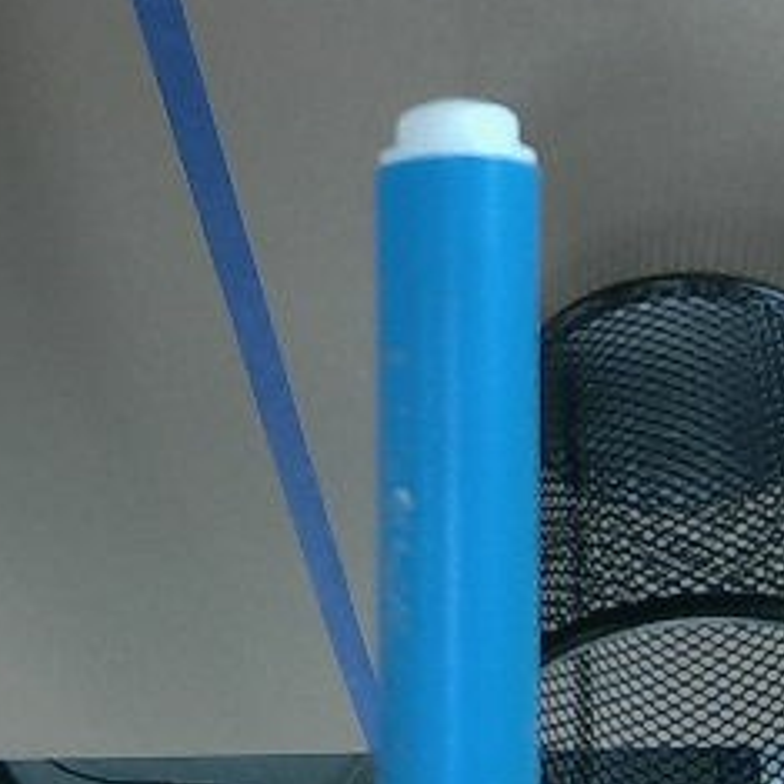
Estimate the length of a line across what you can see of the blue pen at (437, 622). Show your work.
Actual size ≈ 1.3 cm
Opposite edges: (381, 622), (535, 622)
Size in the image = 535 − 381 = 154 px
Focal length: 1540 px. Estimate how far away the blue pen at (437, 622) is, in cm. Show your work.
Distance from the camera = focal length × actual size / size in the image = 1540 × 1.3 / 154 = 13.0 cm
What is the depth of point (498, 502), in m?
0.12
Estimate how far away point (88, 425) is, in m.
0.42
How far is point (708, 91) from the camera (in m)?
0.31
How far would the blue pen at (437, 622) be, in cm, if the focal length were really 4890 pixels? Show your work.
Distance from the camera = focal length × actual size / size in the image = 4890 × 1.3 / 154 = 41.3 cm
